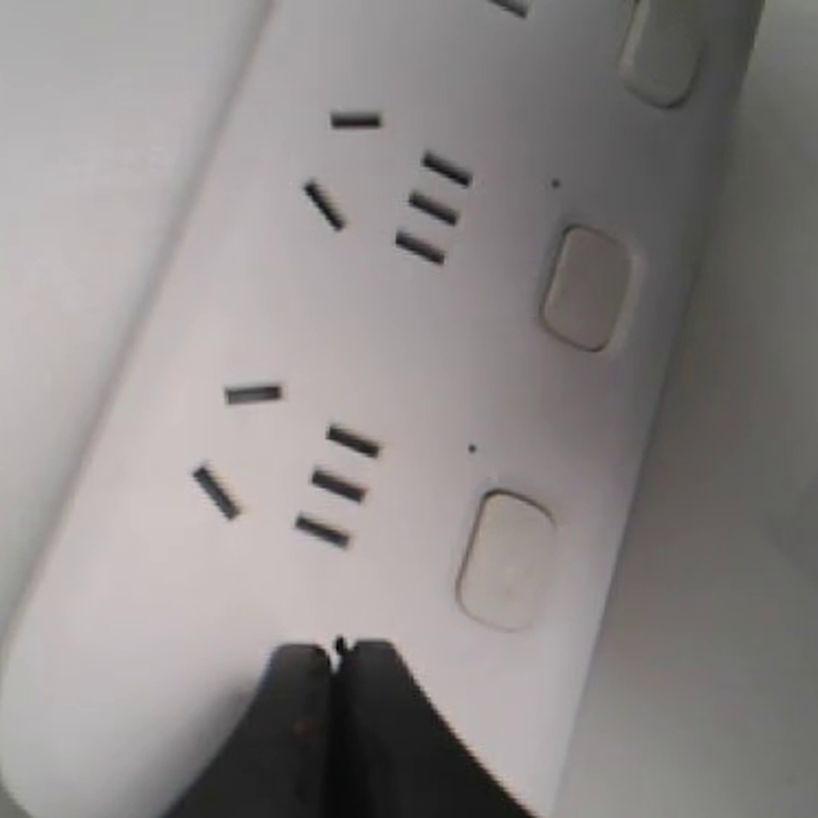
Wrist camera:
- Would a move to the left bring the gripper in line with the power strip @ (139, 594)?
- yes
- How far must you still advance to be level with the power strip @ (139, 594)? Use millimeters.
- 18 millimeters
